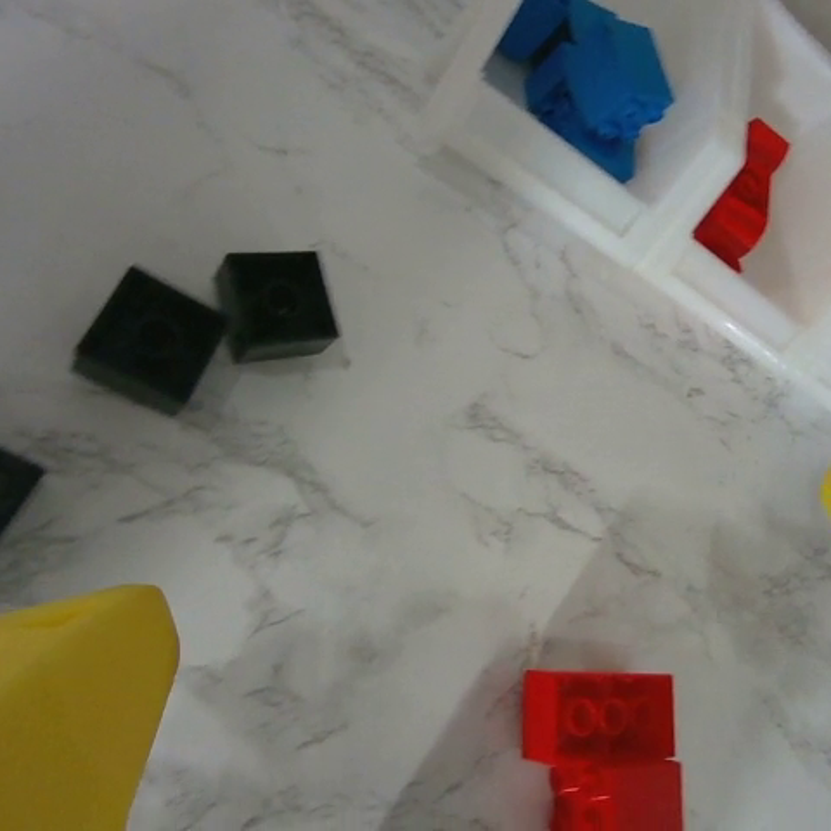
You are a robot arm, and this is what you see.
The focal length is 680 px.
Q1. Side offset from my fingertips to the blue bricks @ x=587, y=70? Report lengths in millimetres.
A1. Roughly 31 mm to the right for the blue bricks @ x=587, y=70.

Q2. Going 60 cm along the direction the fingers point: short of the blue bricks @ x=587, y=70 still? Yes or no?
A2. No

